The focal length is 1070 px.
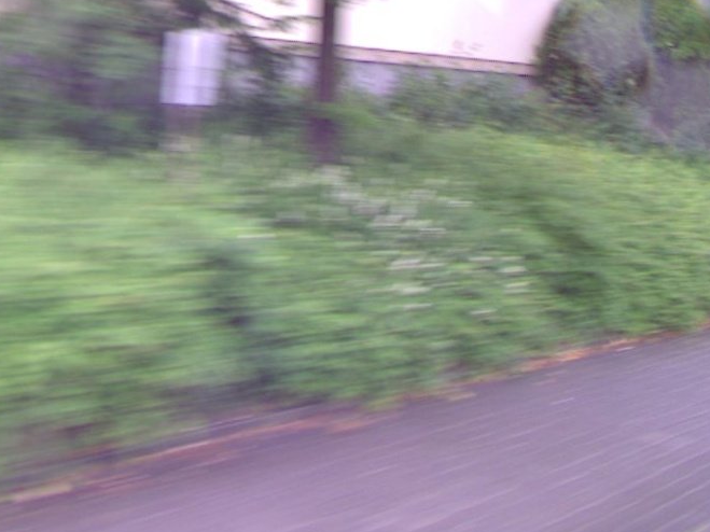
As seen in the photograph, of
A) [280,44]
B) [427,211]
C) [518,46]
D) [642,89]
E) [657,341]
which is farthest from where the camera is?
[518,46]

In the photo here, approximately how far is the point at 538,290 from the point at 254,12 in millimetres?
6784

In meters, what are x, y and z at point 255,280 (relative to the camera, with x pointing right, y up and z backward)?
(-0.51, -0.07, -5.56)

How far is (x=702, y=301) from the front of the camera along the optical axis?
9.56 meters

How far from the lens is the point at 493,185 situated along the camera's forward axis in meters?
8.77

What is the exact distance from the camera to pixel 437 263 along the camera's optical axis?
676 centimetres

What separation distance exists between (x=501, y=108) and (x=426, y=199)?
6489mm

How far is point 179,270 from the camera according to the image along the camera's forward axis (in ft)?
16.6

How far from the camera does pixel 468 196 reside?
318 inches

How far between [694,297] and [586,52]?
28.9 ft

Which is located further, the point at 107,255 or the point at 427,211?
the point at 427,211

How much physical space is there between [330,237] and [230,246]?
1388mm

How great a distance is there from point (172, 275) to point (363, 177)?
322 centimetres

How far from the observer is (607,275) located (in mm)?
8532

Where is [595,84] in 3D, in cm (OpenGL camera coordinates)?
(332, 253, -1635)

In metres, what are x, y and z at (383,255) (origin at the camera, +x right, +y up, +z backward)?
(0.14, 0.06, -6.44)

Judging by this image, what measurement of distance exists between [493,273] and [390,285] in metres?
1.12

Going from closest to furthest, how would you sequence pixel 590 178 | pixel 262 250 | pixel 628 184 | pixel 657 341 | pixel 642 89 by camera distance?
pixel 262 250 → pixel 657 341 → pixel 590 178 → pixel 628 184 → pixel 642 89

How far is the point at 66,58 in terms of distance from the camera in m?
7.75

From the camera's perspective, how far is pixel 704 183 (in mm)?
12042

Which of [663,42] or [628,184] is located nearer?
[628,184]

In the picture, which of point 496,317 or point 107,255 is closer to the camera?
point 107,255

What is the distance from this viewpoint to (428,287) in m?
6.59
